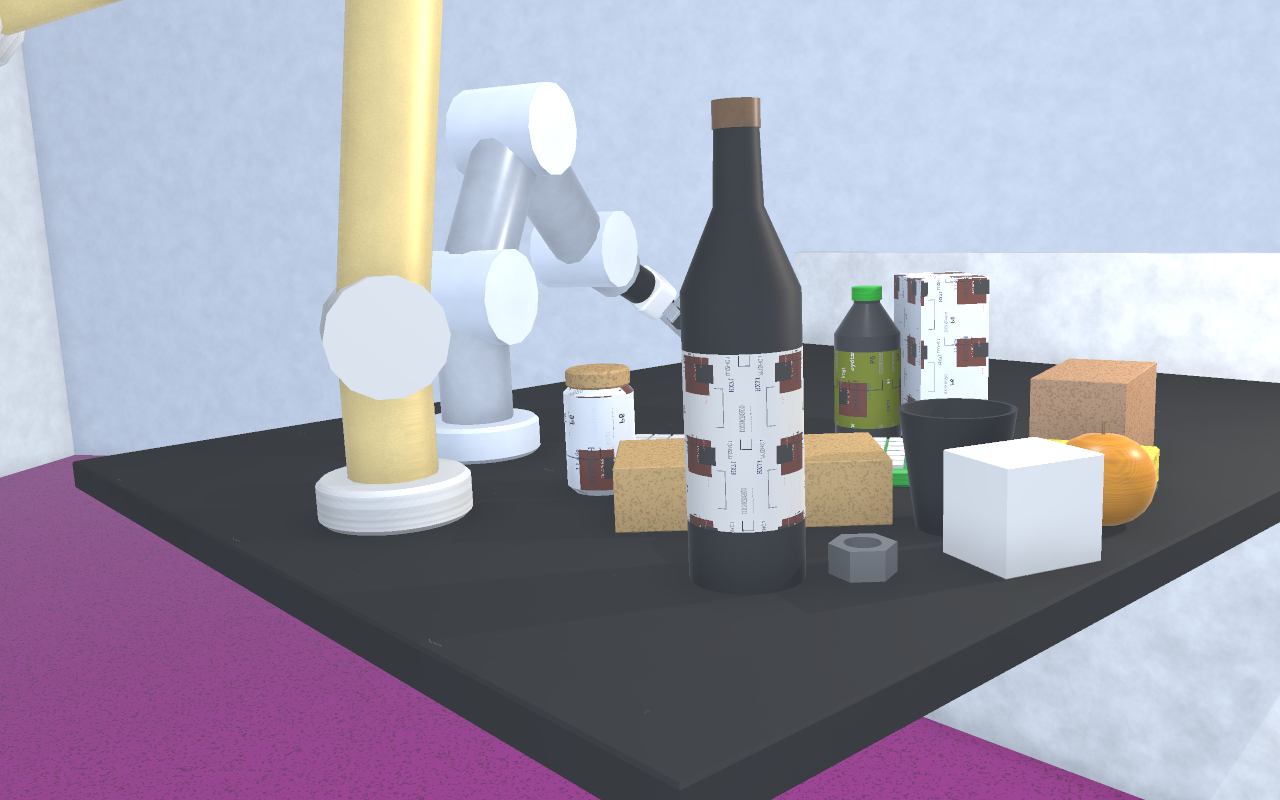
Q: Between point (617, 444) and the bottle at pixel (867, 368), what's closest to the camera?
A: I'd say point (617, 444).
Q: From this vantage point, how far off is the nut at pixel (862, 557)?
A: Looks like 69.7 centimeters.
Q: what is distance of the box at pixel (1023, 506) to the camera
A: The depth is 69.1 centimeters.
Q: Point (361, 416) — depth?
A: Roughly 85.7 centimeters from the viewpoint.
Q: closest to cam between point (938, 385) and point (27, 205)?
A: Point (938, 385) is nearer.
